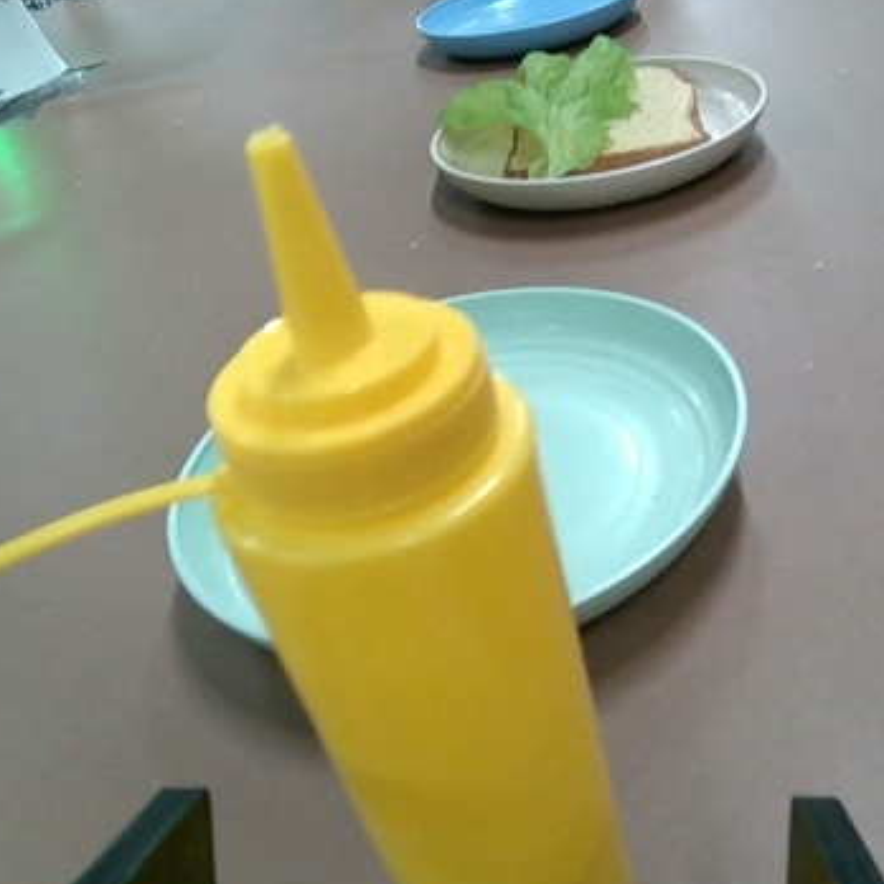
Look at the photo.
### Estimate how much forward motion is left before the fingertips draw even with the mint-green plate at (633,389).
0.214 metres

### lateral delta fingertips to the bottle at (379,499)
0.014 metres to the left

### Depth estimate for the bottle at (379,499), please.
0.121 metres

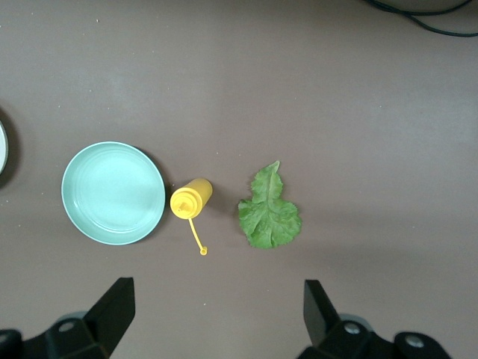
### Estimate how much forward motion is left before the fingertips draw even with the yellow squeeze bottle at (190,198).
0.252 metres

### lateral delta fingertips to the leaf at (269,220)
0.071 metres to the right

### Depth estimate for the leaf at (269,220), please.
0.559 metres

